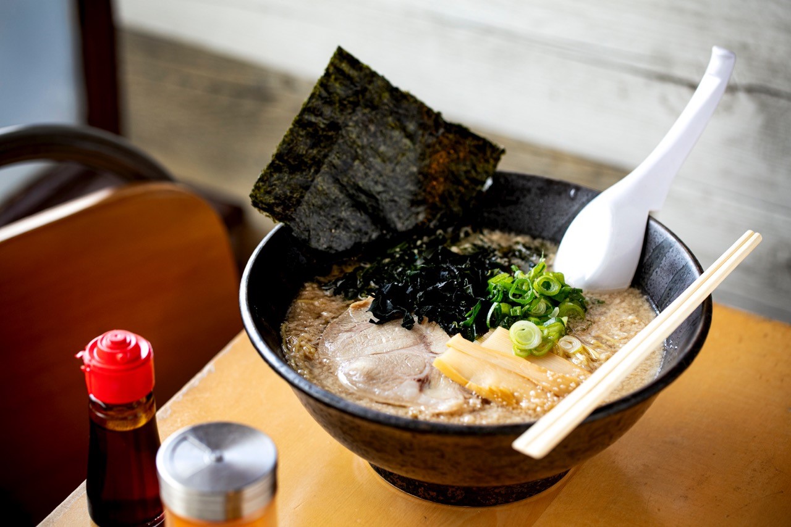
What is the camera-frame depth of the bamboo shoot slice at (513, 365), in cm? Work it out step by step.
Edges: (448, 342), (574, 389)
Real size across the view ~ 5.5 cm
Apparent size = sqrt((574 - 448)**2 + (389 - 342)**2) = 134 px
Focal length ~ 1070 px
Distance from the camera = focal length * real size / apparent size = 1070 * 5.5 / 134 = 43.9 cm
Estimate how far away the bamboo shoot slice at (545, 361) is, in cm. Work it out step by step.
Edges: (487, 337), (590, 374)
Real size across the view ~ 4.6 cm
Apparent size = sqrt((590 - 487)**2 + (374 - 337)**2) = 109 px
Distance from the camera = focal length * real size / apparent size = 1070 * 4.6 / 109 = 45.2 cm
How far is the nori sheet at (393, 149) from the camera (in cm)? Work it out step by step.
Edges: (297, 114), (460, 216)
Real size across the view ~ 9.7 cm
Apparent size = sqrt((460 - 297)**2 + (216 - 114)**2) = 192 px
Distance from the camera = focal length * real size / apparent size = 1070 * 9.7 / 192 = 54.1 cm
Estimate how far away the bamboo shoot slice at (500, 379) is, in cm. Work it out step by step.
Edges: (436, 358), (550, 407)
Real size across the view ~ 5.1 cm
Apparent size = sqrt((550 - 436)**2 + (407 - 358)**2) = 124 px
Distance from the camera = focal length * real size / apparent size = 1070 * 5.1 / 124 = 44.0 cm
